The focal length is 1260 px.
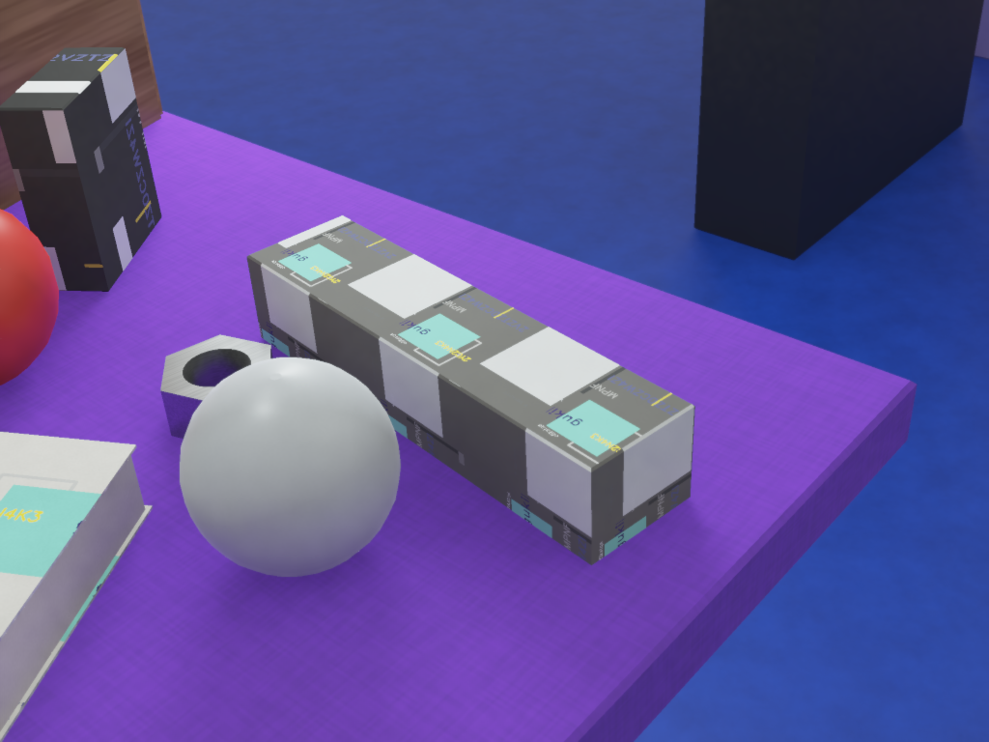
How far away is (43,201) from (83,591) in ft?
0.669

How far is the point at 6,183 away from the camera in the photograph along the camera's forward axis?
2.016 ft

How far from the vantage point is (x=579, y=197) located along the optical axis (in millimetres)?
2183

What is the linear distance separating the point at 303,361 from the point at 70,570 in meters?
0.094

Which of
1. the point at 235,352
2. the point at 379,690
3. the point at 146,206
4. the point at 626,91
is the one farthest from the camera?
the point at 626,91

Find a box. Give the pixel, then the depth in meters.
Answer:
[482, 385], 0.408 meters

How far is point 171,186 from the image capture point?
0.630 m

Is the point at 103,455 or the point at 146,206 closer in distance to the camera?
the point at 103,455

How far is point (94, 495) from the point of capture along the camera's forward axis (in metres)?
0.389

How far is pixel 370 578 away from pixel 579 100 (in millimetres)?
2237

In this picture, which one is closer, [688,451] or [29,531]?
[29,531]

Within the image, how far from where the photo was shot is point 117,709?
0.353m

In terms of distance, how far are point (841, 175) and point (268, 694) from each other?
5.887 ft

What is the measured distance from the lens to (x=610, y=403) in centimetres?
39.6

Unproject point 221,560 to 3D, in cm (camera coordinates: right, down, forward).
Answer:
(-8.7, 6.1, 40.2)

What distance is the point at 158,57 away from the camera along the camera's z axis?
2853 millimetres

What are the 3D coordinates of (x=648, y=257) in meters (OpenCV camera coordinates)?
(0.245, -0.180, 2.000)

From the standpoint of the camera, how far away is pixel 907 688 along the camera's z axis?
1.261 meters
